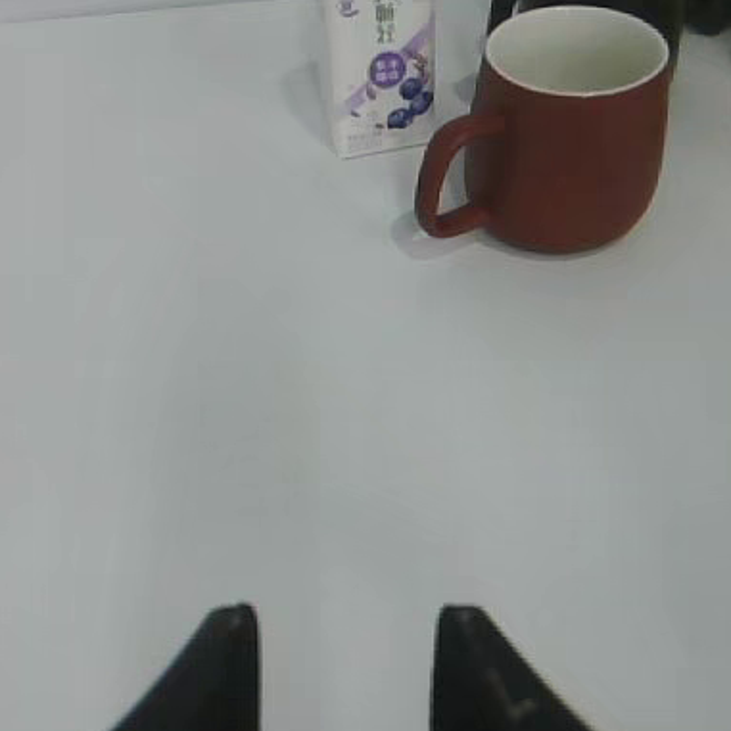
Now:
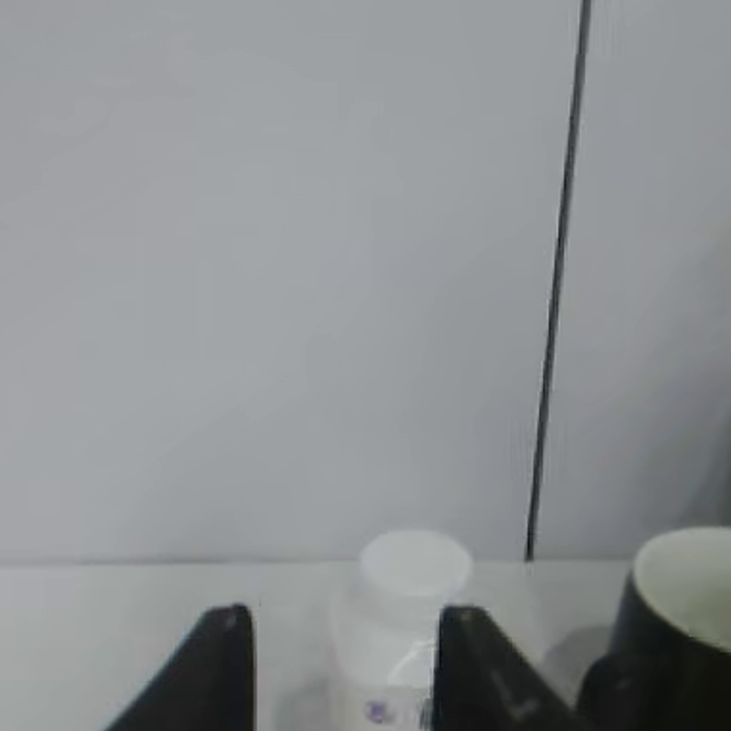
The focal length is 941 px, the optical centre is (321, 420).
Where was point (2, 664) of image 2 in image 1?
[71, 77]
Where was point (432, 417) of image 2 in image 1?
out of view
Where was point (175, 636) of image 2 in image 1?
[197, 51]
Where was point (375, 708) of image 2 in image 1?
[344, 5]
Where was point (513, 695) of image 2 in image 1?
on the gripper
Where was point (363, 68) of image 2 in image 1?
out of view
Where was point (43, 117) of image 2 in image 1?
out of view
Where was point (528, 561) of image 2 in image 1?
out of view
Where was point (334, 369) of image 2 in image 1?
out of view
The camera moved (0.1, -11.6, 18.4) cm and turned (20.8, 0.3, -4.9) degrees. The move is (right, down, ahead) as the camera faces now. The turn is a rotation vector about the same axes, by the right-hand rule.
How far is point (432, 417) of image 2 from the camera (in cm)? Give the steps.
Same point in image 1: out of view, so can't triangulate
Estimated depth ~ 48.3 cm
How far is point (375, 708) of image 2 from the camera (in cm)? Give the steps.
Same point in image 1: (344, 5)
Lens distortion: small
With the camera's turn undone = (344, 5) rotated by (-20.8, -0.3, 4.9) degrees = (356, 373)
Disparity in y = 373 - 708 = -335 px
Pixels from centre = 373 - 420 = -47 px
Depth = (focal length * move down - pixels from centre * move ahead) / disparity = (941 * (-11.6) - (-47) * 18.4) / (-335) = (-10915.6 - (-864.8)) / (-335) = -10050.8 / (-335) = 30.0 cm
